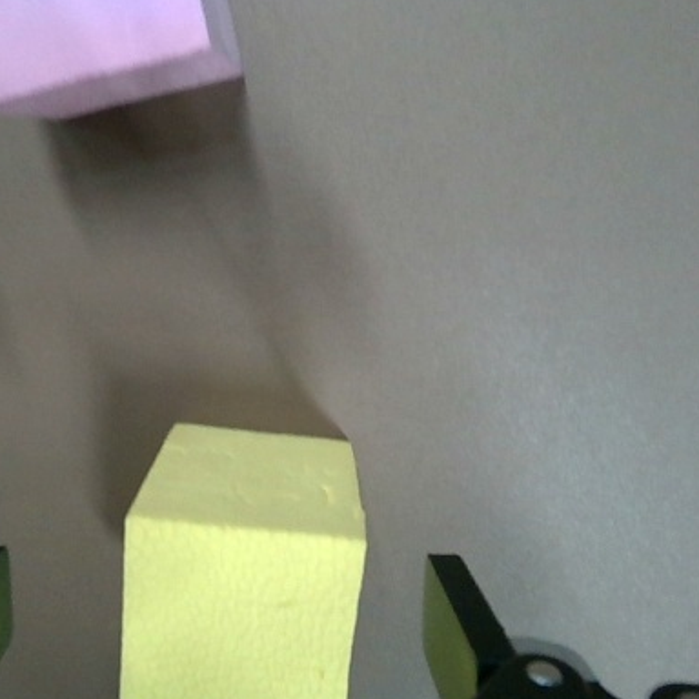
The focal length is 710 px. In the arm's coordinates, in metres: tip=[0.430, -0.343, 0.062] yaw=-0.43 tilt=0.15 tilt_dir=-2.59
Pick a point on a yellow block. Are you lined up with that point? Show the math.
Yellow block: at (243, 579)
Where the gripper would land: (222, 569)
Offset right in the picture ≈ 0.004 m
Offset up in the picture ≈ -0.002 m
Picture right, in the arm's axes = (cos(yaw), sin(yaw)) = (cos(-0.43), sin(-0.43)) = (0.909, -0.417)
Picture up, in the arm's axes = (-sin(yaw), cos(yaw)) = (0.417, 0.909)
Move = offset right × picture right + offset up × picture up = 0.004 × (0.909, -0.417) + (-0.002) × (0.417, 0.909) = (0.003, -0.003) m
Target = tip + move = (0.430, -0.343) + (0.003, -0.003) = (0.433, -0.346) m
Distance to move = √(0.003² + (-0.003)²) = 0.004 m
Lined up (within 0.02 m)? 0.004 < 0.02, so yes
